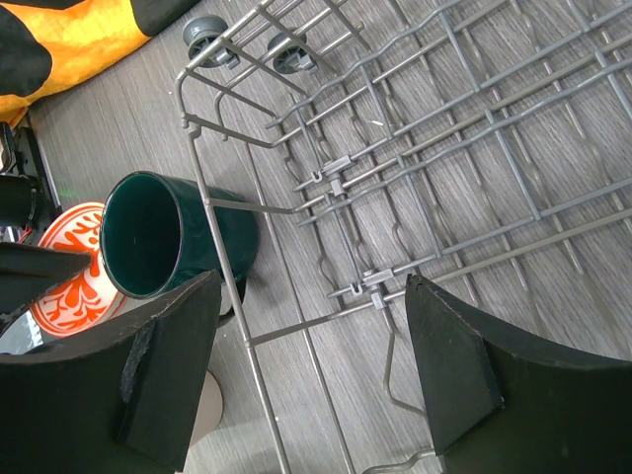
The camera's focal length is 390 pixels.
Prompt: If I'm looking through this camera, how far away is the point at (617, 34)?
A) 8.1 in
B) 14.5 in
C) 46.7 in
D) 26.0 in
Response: A) 8.1 in

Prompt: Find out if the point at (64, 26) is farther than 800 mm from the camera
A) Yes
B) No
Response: B) No

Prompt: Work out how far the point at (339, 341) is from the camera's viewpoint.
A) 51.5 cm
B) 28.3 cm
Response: B) 28.3 cm

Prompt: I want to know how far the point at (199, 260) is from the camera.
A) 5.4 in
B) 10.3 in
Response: B) 10.3 in

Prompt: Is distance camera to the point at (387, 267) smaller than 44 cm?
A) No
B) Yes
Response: B) Yes

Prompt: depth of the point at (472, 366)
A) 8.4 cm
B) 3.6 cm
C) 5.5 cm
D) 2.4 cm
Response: A) 8.4 cm

